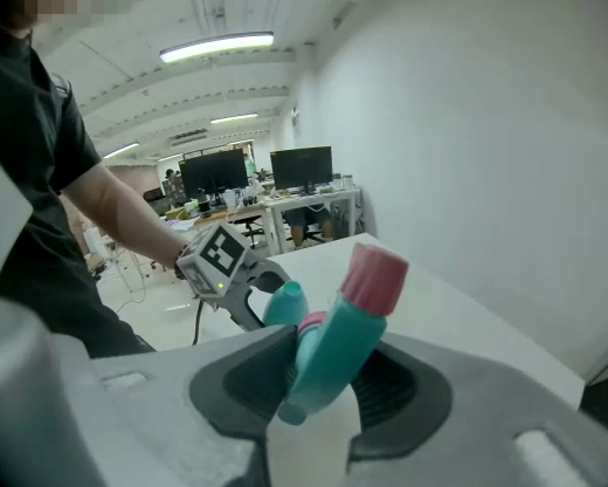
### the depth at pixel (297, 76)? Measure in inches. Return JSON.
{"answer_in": 81.6}

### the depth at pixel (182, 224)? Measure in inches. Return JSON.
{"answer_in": 53.6}

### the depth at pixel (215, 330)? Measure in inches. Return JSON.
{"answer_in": 14.3}

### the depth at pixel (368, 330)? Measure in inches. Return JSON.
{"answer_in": 2.6}

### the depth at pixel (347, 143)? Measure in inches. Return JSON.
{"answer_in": 69.3}

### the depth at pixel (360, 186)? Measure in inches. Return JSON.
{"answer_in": 70.1}

